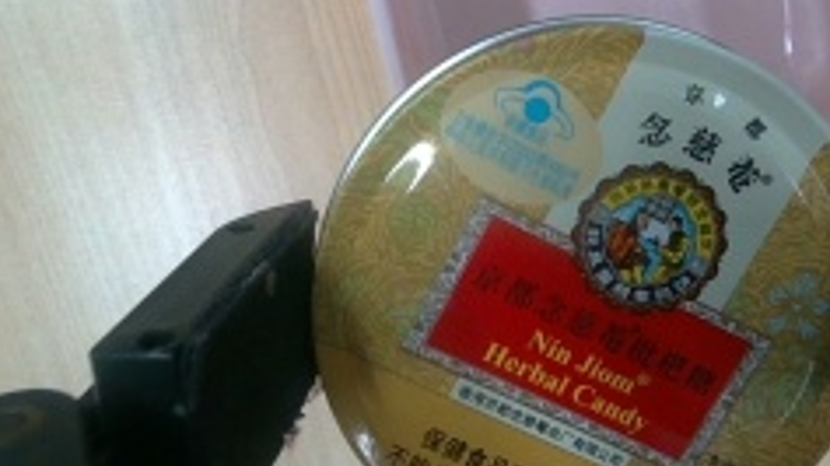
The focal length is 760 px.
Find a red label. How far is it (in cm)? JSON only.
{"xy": [632, 369], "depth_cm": 8.6}
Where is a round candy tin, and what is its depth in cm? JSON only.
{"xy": [600, 268], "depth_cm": 8.4}
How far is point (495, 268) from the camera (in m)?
0.084
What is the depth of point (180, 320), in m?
0.069
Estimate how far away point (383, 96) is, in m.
0.253
